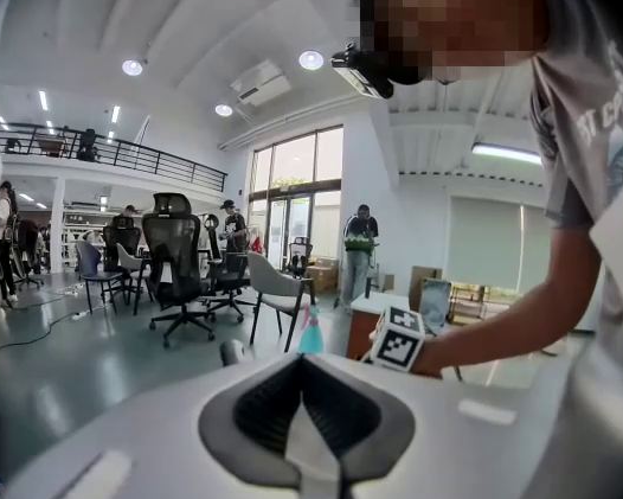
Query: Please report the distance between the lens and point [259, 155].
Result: About 590.2 centimetres
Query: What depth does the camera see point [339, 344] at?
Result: About 156.0 centimetres
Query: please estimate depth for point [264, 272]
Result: About 112.0 centimetres
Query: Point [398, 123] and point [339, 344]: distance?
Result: About 258.7 centimetres
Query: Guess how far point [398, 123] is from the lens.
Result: About 186.3 centimetres
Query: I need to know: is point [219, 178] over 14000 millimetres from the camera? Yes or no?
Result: No
